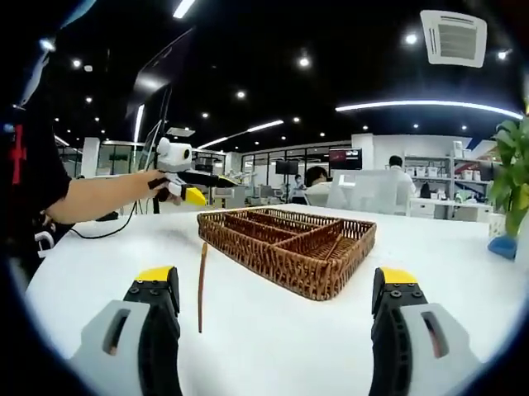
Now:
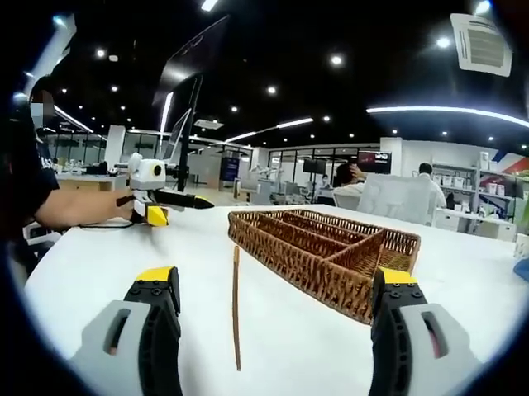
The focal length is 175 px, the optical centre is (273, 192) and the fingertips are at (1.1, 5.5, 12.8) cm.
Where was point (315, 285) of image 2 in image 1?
[266, 268]
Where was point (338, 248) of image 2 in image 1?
[291, 238]
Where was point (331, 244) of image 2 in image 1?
[285, 235]
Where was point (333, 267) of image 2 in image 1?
[279, 251]
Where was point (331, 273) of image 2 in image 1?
[276, 256]
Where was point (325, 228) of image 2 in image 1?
[286, 223]
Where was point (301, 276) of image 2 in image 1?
[255, 262]
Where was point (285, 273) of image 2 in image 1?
[244, 261]
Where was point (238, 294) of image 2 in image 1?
[204, 280]
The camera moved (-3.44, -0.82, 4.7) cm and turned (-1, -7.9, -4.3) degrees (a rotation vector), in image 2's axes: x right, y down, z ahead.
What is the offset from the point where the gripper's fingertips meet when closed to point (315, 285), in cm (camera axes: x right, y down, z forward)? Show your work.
Match in image 1: (266, 268)
Lens distortion: too large to triangulate
Estimated depth ≈ 18.1 cm
Right of the camera ≈ 5.0 cm
Down from the camera ≈ 11.1 cm
Offset = (right, down, depth) - fingertips = (5.0, 11.1, 18.1) - (1.1, 5.5, 12.8) = (3.9, 5.6, 5.3) cm
Between the fingers? no
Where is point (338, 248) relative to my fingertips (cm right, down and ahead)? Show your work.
Match in image 1: (291, 238)
Lens distortion: too large to triangulate
Estimated depth ≈ 25.0 cm
Right of the camera ≈ 10.2 cm
Down from the camera ≈ 8.8 cm
Offset = (right, down, depth) - fingertips = (10.2, 8.8, 25.0) - (1.1, 5.5, 12.8) = (9.1, 3.3, 12.2) cm
Between the fingers? no
